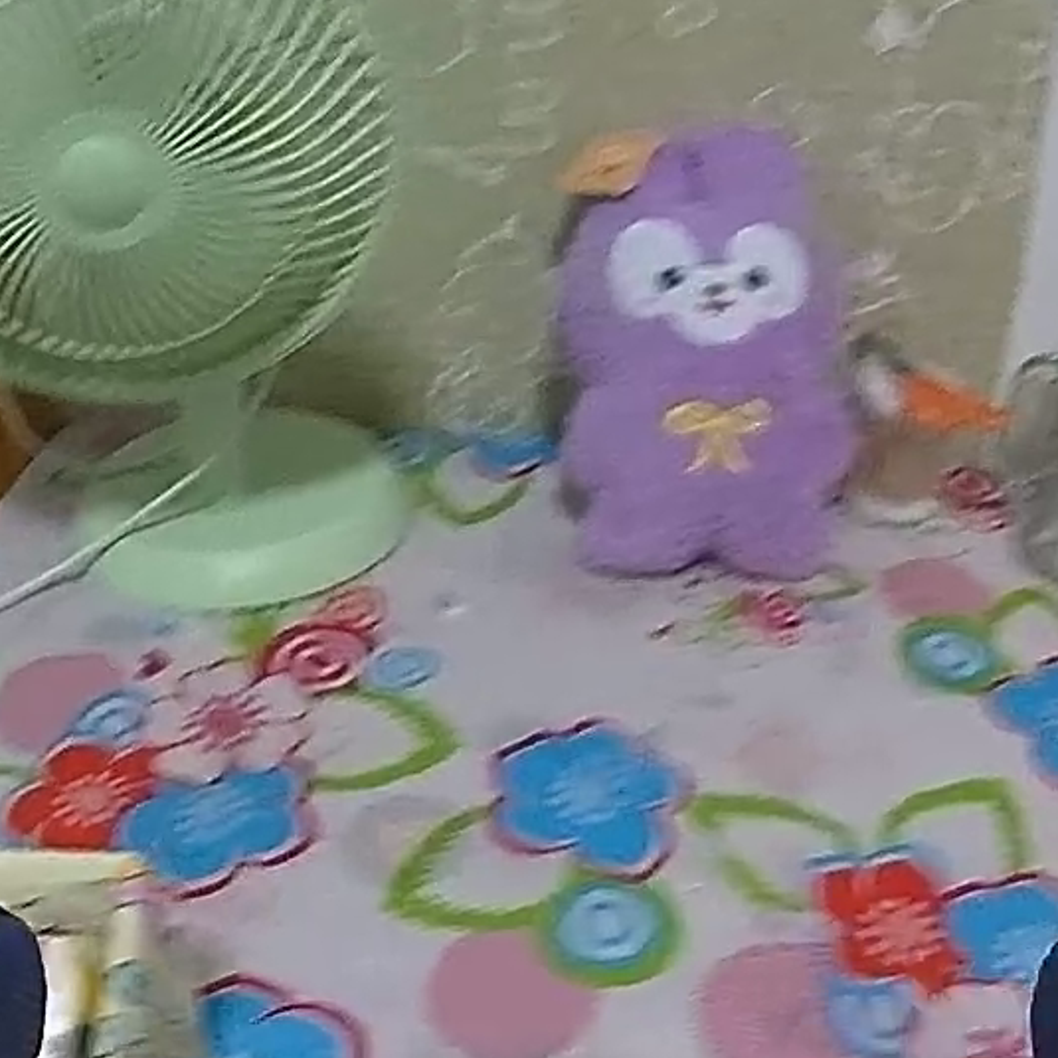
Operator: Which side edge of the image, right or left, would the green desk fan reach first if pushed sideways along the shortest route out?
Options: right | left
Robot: left
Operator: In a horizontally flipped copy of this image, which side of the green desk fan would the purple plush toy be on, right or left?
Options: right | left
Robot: left
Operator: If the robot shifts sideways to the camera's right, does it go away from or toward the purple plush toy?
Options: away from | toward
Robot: toward
